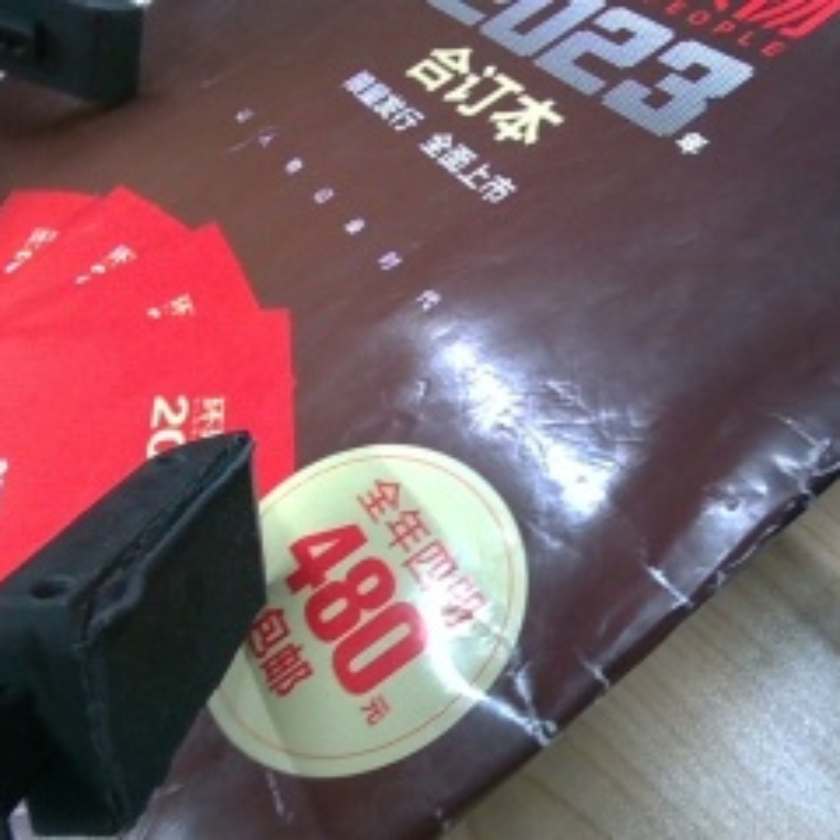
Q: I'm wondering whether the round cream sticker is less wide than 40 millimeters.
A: yes
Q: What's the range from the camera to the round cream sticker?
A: about 92 millimeters
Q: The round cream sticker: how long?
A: about 42 millimeters
